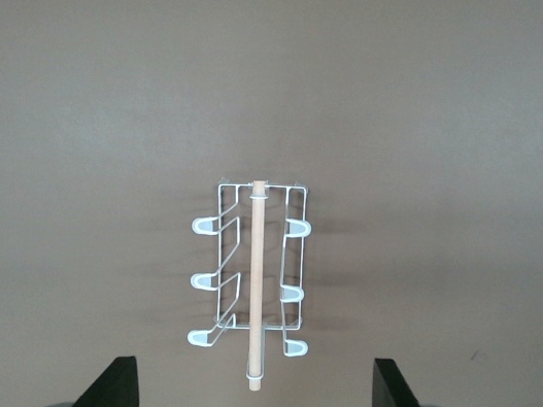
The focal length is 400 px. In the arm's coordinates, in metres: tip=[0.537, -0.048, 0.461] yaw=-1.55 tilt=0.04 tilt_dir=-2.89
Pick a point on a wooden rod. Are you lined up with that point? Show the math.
Wooden rod: at (255, 360)
Spot straight below the gripper: (271, 234)
Offset right in the image ≈ -0.020 m
Offset up in the image ≈ -0.127 m
Image right, in the arm's axes = (cos(yaw), sin(yaw)) = (cos(-1.55), sin(-1.55)) = (0.021, -1.000)
Image up, in the arm's axes = (-sin(yaw), cos(yaw)) = (1.000, 0.021)
Move = offset right · image right + offset up · image up = -0.020 · (0.021, -1.000) + (-0.127) · (1.000, 0.021) = (-0.127, 0.017) m
Goal = tip + move = (0.537, -0.048) + (-0.127, 0.017) = (0.410, -0.031) m
Length of the move = √((-0.127)² + 0.017²) = 0.128 m
Lined up (within 0.02 m)? 0.128 ≥ 0.02, so no
